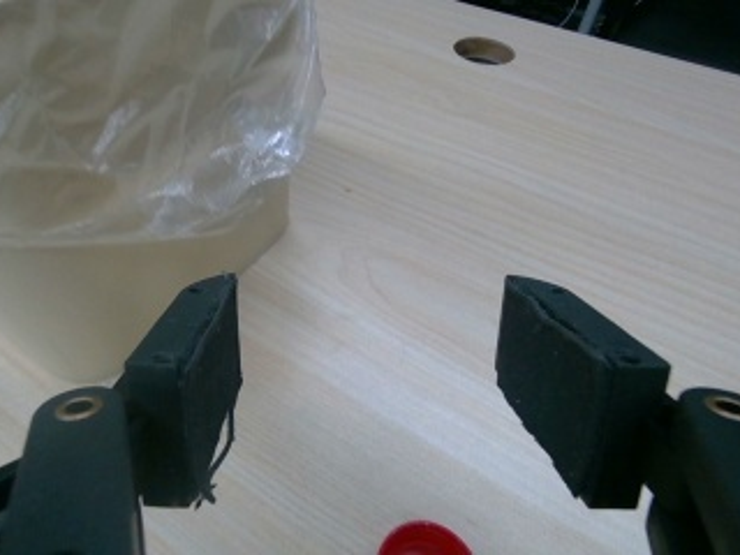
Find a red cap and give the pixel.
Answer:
[424, 542]

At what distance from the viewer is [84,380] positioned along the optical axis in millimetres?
194

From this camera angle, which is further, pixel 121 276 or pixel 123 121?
pixel 121 276

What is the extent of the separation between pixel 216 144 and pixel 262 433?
10.9 cm

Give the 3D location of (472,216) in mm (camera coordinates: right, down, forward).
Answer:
(56, -34, 283)

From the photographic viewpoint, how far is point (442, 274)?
25.3 cm

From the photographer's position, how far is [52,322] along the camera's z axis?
16.5cm

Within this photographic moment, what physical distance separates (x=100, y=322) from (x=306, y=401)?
0.084 meters

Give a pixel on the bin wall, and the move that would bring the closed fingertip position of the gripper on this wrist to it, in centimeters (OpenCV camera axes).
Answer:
(54, 297), offset (-10.1, 0.0, 4.2)

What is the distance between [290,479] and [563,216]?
0.673ft

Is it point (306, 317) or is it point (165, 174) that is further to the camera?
point (306, 317)

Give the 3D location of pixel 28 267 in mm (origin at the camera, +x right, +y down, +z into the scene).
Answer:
(-101, -3, 140)

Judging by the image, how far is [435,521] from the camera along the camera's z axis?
0.178 metres

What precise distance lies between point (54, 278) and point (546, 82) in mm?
366

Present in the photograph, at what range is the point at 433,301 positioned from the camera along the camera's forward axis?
0.241 m

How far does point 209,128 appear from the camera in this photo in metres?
0.161

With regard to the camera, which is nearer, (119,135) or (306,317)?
(119,135)

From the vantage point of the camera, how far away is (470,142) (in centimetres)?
33.0

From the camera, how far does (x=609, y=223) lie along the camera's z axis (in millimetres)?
290
